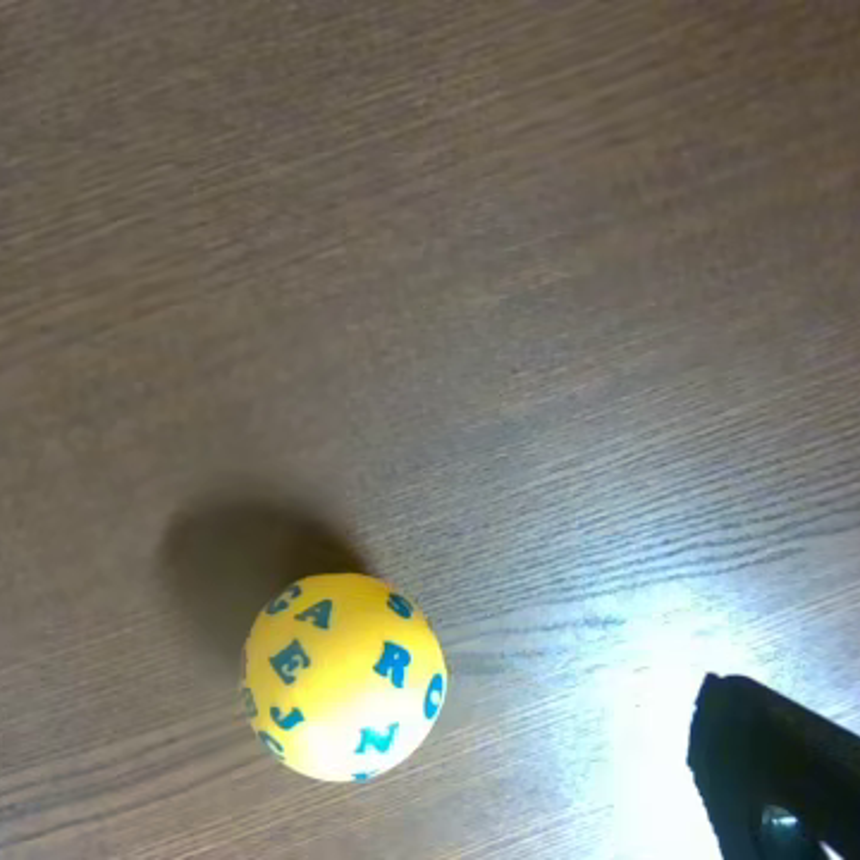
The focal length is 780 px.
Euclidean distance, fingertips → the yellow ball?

Close to 0.14 m.

